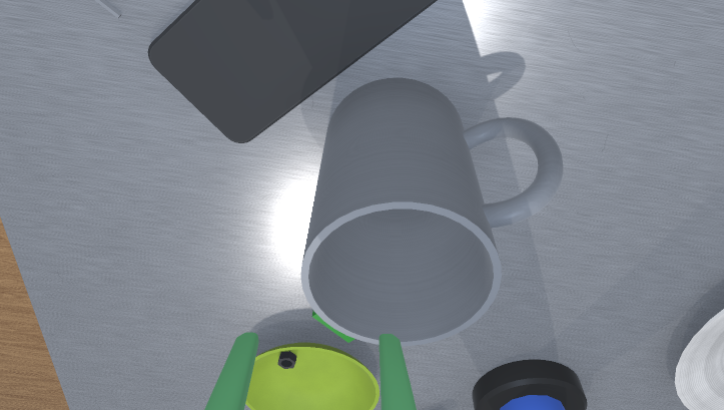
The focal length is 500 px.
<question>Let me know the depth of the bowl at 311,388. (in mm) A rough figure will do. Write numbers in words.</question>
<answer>Four hundred twenty-two millimetres</answer>
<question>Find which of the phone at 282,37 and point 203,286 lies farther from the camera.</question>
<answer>Point 203,286</answer>
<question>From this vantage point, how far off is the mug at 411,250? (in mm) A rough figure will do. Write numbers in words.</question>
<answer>Two hundred sixty-five millimetres</answer>
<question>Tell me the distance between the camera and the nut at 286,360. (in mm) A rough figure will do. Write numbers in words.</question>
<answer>Three hundred ninety-seven millimetres</answer>
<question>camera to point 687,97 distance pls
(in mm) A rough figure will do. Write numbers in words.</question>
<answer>Two hundred sixty-four millimetres</answer>
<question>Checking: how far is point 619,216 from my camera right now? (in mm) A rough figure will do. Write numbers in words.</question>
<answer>Three hundred eleven millimetres</answer>
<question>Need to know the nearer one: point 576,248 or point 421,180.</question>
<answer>Point 421,180</answer>
